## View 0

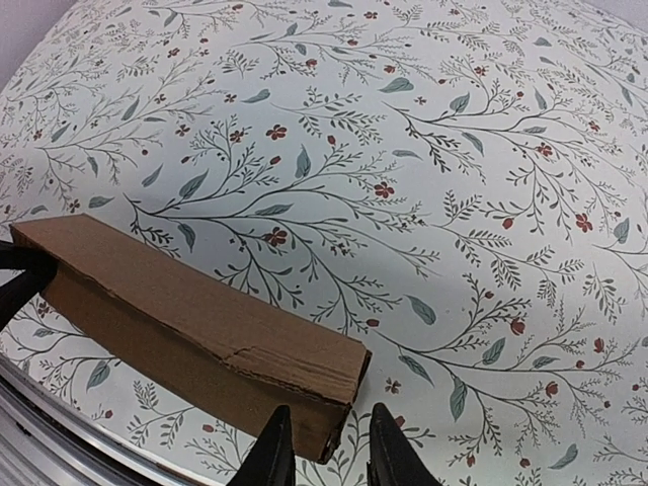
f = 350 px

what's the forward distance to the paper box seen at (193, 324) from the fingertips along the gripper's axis 3.3 cm
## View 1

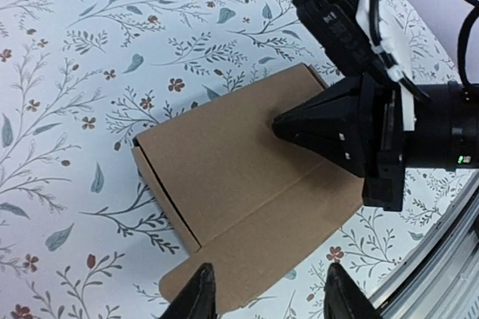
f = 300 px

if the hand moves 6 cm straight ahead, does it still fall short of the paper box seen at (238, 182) Yes
